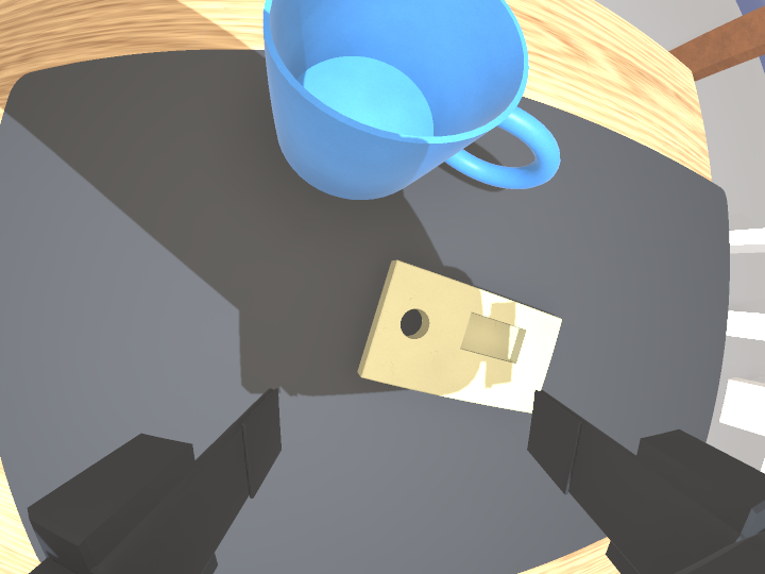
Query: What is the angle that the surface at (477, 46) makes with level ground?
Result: 89 deg
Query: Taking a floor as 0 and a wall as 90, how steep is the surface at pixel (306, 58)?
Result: 88 deg
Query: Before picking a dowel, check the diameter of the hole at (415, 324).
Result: 14 mm
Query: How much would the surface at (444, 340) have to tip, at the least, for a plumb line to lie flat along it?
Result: 90 deg
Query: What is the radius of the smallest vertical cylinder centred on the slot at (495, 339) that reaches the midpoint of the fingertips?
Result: 63 mm
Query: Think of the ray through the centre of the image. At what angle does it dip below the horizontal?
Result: 76 deg
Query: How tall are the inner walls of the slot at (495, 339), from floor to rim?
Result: 7 mm
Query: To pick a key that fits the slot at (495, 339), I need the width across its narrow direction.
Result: 19 mm
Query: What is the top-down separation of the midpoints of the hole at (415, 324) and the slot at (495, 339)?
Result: 44 mm
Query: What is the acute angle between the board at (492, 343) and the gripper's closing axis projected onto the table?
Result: 16 deg
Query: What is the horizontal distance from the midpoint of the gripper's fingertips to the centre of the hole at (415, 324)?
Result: 34 mm
